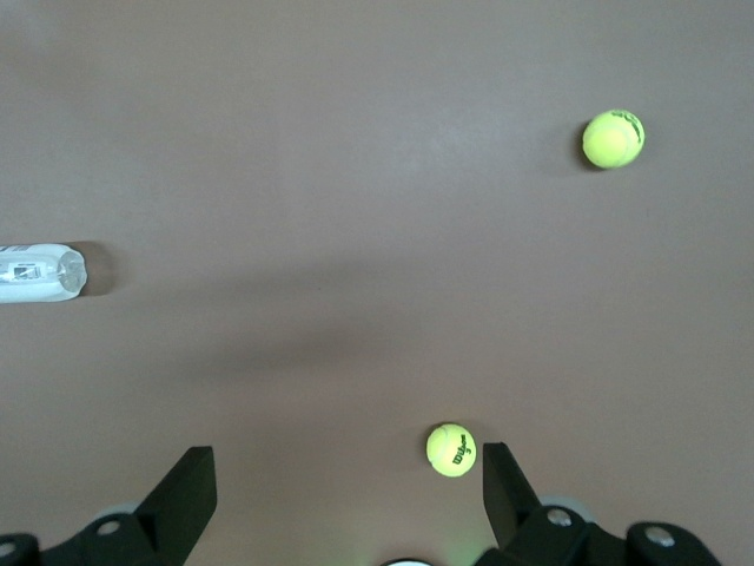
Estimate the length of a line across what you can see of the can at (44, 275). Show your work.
True size ~ 7.4 cm
Endpoints: (44, 244), (44, 301)
Size in pixels = 301 - 244 = 57 px
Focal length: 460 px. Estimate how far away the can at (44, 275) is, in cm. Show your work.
Depth = focal length * true size / size in pixels = 460 * 7.4 / 57 = 59.7 cm
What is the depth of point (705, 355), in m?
0.637
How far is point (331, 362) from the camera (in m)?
0.649
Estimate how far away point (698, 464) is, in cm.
67.0
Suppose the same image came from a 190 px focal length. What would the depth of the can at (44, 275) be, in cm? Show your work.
Depth = focal length * true size / size in pixels = 190 * 7.4 / 57 = 24.7 cm
